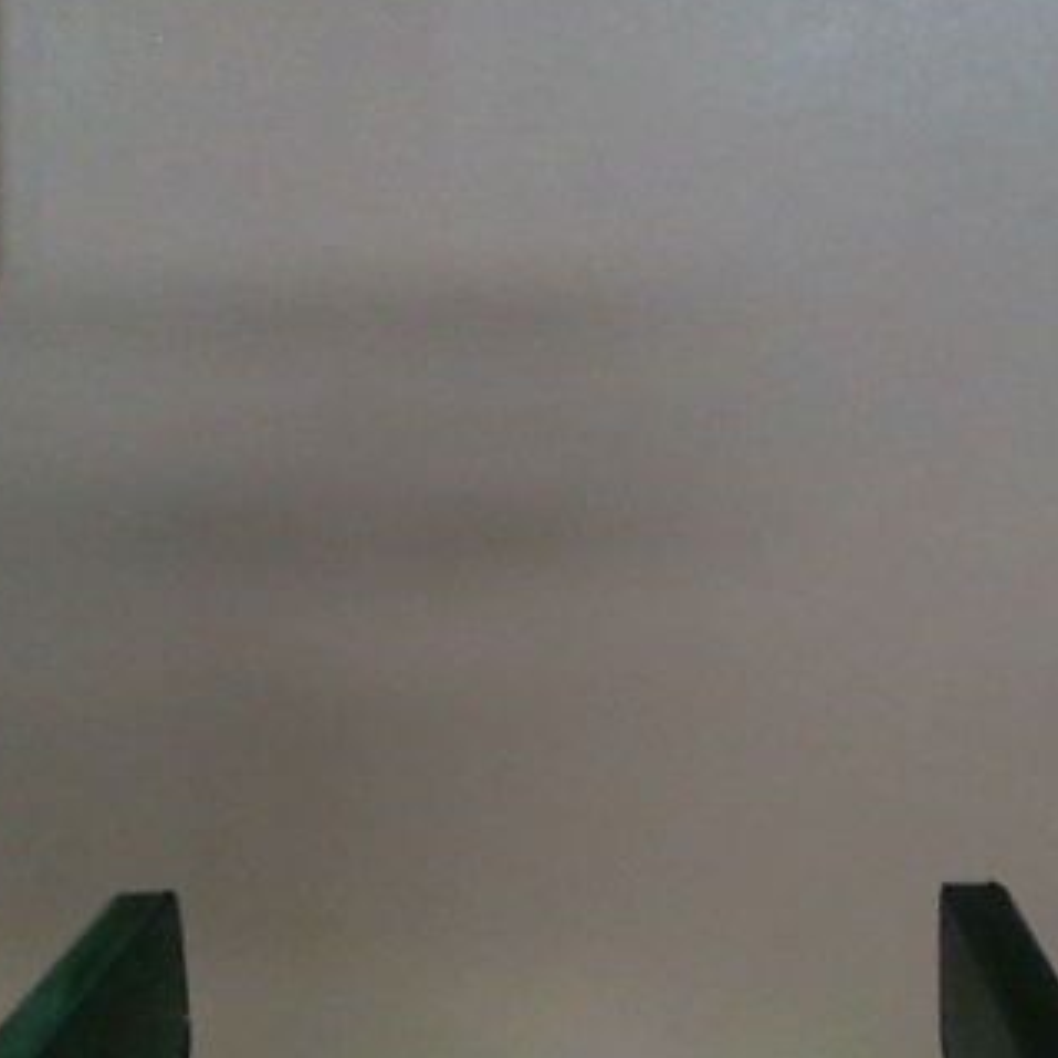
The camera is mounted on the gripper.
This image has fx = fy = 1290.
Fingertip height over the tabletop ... 43 centimetres
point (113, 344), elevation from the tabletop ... 0 centimetres
